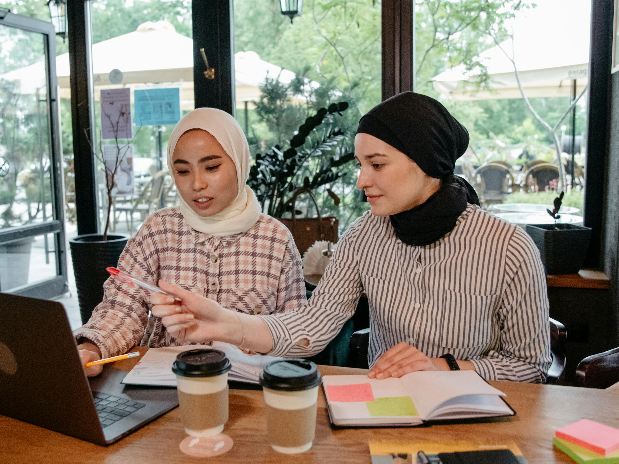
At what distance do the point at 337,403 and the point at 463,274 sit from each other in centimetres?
57

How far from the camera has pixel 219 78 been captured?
3698mm

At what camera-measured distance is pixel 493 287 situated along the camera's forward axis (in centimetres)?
152

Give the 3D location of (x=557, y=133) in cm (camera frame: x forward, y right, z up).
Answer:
(329, 130, 52)

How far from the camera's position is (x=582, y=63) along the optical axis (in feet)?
10.5

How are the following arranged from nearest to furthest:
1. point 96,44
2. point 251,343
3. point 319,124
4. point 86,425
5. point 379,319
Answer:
point 86,425
point 251,343
point 379,319
point 319,124
point 96,44

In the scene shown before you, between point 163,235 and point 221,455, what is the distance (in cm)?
98

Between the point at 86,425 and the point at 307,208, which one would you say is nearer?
the point at 86,425

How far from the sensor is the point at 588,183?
3.22 metres

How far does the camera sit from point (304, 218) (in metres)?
3.16

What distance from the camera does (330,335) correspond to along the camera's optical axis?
1.58m

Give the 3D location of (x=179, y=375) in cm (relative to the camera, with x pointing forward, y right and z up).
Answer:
(93, -20, -22)

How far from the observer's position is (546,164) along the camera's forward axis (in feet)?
10.9

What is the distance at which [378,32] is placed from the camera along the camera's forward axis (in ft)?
11.2

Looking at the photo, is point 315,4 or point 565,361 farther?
point 315,4

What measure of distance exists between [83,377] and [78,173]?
137 inches

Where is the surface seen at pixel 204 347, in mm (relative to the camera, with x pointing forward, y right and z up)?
(1205, -209, -229)

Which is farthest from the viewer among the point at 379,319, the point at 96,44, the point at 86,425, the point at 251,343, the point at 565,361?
the point at 96,44

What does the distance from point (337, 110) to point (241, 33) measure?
953mm

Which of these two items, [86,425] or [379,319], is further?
[379,319]

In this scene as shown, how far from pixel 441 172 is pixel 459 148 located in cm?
11

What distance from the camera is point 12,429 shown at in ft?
3.37

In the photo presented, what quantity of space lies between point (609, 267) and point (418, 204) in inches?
75.7
